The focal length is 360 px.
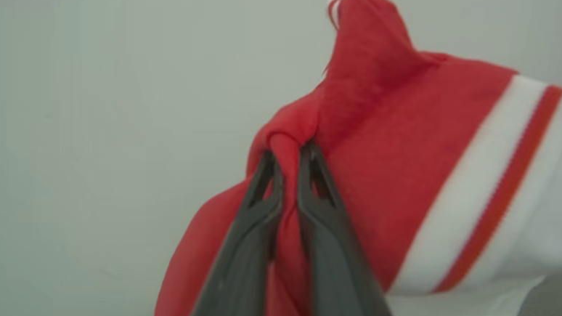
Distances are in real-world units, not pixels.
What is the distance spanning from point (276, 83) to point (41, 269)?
0.362 m

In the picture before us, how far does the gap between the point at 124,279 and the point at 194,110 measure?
0.245 meters

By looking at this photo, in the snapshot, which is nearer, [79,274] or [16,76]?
[16,76]

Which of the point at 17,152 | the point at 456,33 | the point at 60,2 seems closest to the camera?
the point at 60,2

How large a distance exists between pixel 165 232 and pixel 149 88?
0.185 metres

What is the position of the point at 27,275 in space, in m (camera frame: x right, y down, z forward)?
(-0.308, 0.142, 0.439)

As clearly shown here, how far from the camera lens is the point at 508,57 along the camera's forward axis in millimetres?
467

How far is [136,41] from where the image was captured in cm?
35.2

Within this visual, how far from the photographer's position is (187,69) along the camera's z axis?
14.82 inches

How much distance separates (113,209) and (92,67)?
0.170 metres

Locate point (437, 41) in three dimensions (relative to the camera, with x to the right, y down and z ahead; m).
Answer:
(0.196, -0.146, 0.431)

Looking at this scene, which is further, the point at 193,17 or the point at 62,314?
the point at 62,314

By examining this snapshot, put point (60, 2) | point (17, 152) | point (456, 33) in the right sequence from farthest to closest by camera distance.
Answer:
point (456, 33) > point (17, 152) > point (60, 2)

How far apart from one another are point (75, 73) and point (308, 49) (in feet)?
0.816

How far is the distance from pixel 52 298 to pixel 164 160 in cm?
23.6

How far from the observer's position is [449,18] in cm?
42.1

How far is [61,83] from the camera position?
1.159 ft

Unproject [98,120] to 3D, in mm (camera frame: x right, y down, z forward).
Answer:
(-197, -40, 379)

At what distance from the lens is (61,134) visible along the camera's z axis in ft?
1.233

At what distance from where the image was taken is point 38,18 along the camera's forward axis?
322 mm

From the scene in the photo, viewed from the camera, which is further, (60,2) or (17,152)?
(17,152)

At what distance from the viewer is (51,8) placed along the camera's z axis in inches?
12.63

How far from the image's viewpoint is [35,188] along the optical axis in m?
0.395
